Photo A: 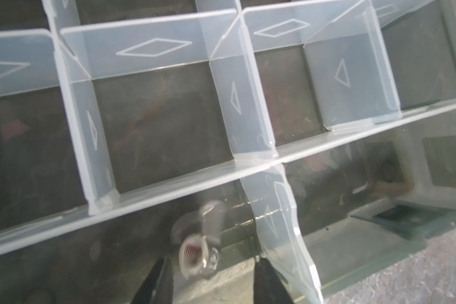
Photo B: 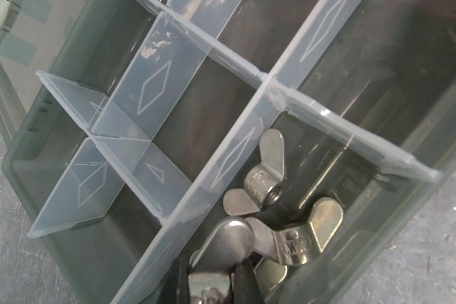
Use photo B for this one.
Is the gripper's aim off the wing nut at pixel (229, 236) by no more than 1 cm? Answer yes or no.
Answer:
no
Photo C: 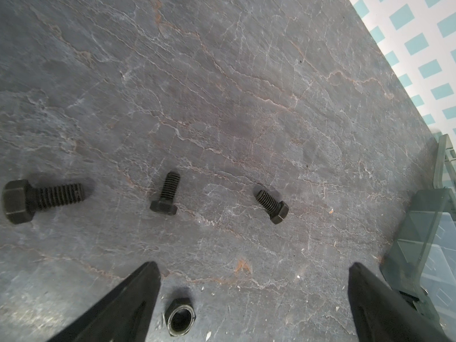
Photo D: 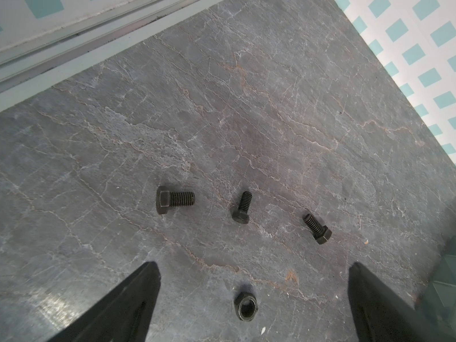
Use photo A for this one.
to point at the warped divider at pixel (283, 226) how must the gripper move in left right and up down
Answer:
3.4 cm to the right, 0.3 cm up
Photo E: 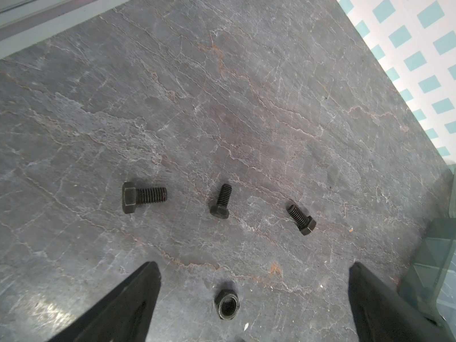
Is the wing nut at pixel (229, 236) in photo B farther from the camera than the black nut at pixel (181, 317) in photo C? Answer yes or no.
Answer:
no
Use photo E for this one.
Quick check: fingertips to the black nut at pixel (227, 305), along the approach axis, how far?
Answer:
4.9 cm
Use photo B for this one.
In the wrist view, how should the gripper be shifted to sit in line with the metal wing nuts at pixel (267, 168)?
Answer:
3.2 cm to the right, 1.5 cm up
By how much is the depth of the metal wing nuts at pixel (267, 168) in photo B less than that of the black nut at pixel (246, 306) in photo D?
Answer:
6.6 cm
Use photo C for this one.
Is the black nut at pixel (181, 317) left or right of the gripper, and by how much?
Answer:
5.7 cm to the left
